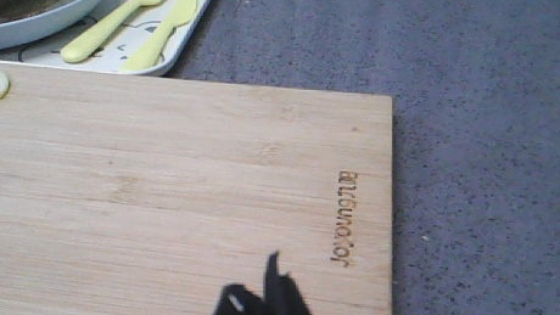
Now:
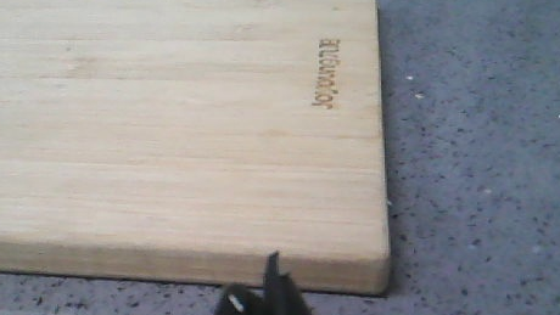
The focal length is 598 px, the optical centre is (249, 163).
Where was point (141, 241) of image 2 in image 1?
out of view
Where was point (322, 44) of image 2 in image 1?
[341, 178]
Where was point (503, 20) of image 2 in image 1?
[508, 142]
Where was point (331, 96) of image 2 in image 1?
[348, 250]
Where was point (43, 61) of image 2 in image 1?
[88, 177]
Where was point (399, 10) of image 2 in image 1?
[413, 119]
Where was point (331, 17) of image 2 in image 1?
[350, 141]
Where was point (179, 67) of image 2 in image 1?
[212, 197]
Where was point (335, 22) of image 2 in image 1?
[353, 148]
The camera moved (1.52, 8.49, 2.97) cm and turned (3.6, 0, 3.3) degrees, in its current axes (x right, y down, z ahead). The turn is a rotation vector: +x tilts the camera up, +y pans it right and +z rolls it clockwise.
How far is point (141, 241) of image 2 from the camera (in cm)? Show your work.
In image 1: out of view, so can't triangulate
Estimated depth ≈ 18.7 cm
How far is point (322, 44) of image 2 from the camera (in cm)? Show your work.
In image 1: (341, 178)
Lens distortion: small
With the camera's turn undone = (341, 178) rotated by (-3.6, 0, -3.3) degrees = (343, 210)
Disparity in y = 210 - 44 = 166 px
Pixels from centre = 210 - 163 = 47 px
Depth = (focal length · move down - pixels from centre · move ahead) / disparity = (598 · 8.49 - 47 · 2.97) / 166 = (5077.02 - 139.59) / 166 = 4937.43 / 166 = 29.7 cm
